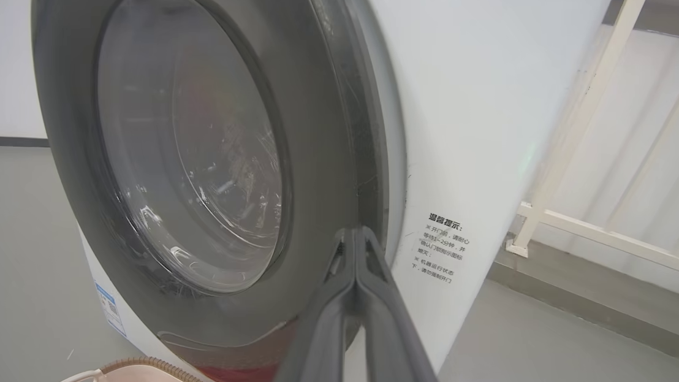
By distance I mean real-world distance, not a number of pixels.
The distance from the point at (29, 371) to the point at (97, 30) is 63 cm.
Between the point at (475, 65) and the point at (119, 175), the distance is 40 cm.
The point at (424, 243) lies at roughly 22 cm from the camera.
